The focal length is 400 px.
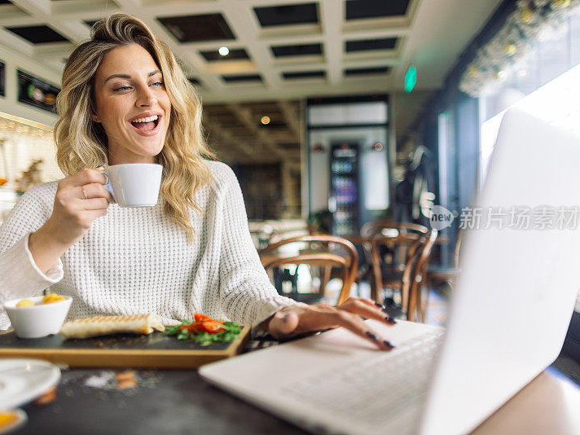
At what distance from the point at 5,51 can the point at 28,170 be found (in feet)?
4.97

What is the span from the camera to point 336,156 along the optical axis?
776 cm

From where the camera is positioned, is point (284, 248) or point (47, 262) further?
point (284, 248)

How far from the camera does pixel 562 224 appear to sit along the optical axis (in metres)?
0.47

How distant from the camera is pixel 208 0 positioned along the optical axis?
13.3ft

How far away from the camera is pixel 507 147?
330 mm

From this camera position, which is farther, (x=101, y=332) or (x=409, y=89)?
(x=409, y=89)

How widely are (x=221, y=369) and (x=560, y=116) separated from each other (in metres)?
3.31

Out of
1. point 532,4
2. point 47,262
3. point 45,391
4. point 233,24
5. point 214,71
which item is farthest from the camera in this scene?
point 214,71

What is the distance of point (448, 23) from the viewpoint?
183 inches

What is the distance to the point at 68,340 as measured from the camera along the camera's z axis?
0.64 meters

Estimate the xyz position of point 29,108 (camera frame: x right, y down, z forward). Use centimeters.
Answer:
(-341, -143, 523)

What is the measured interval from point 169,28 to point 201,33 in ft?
1.25

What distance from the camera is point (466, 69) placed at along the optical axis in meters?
5.23

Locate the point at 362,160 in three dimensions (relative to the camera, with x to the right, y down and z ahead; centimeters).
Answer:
(139, -110, 771)

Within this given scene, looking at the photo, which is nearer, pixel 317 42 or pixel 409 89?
pixel 317 42

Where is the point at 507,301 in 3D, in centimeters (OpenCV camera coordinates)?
(20, 8, 38)

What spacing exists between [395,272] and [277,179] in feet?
28.4

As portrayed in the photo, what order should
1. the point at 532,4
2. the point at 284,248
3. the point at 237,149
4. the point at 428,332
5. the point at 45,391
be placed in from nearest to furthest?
1. the point at 45,391
2. the point at 428,332
3. the point at 284,248
4. the point at 532,4
5. the point at 237,149

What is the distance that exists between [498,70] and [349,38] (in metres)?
1.84

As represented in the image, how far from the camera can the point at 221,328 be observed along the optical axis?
26.8 inches

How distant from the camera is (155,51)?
1.17 meters

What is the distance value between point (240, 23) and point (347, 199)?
404 cm
